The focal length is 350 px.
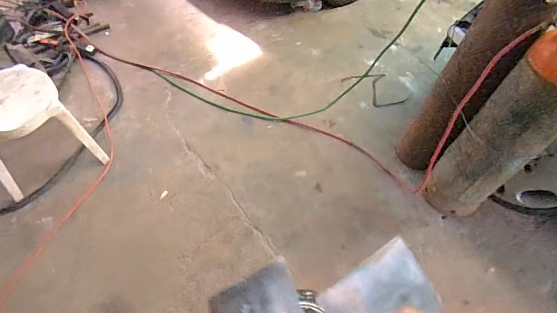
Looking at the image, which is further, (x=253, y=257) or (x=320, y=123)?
(x=320, y=123)

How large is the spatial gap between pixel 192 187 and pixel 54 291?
28.85 inches

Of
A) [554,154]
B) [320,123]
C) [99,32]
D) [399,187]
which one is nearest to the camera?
[554,154]

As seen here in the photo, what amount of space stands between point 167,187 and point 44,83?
737mm

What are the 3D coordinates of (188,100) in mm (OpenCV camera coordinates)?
(-555, -336, 2119)

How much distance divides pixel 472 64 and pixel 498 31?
167mm

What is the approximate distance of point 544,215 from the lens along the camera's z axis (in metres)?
1.699

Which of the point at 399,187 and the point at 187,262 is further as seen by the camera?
the point at 399,187

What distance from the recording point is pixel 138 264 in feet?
5.092

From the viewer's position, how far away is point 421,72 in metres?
2.668

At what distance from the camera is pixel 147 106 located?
2.049m

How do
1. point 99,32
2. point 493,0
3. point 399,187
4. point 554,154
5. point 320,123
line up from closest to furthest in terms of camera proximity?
point 493,0 → point 554,154 → point 399,187 → point 320,123 → point 99,32

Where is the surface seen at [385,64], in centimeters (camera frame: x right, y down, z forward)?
(69.8, -60.9, 244.9)

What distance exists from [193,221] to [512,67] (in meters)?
1.404

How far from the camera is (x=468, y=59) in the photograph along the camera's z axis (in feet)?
5.012

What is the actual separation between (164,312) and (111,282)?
0.942 feet

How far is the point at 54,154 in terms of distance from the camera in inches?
68.62

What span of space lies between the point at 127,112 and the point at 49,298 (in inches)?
41.90

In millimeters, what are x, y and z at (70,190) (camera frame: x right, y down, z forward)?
(-1051, 170, 1691)

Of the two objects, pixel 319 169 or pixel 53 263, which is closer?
pixel 53 263

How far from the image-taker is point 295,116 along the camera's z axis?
7.026 ft

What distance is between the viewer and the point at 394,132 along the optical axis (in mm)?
1996

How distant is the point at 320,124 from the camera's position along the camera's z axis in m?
2.108
